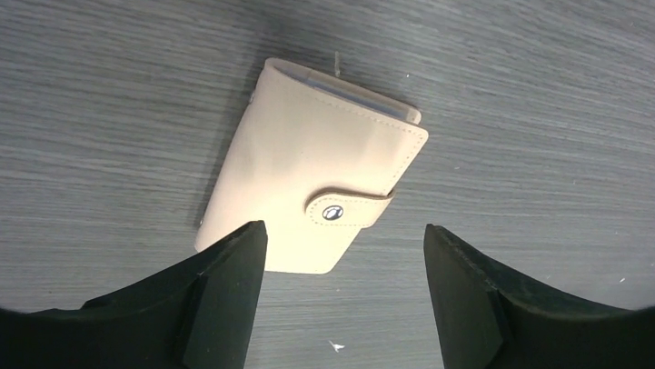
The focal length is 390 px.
The true width of the tan card holder is seventy-nine millimetres.
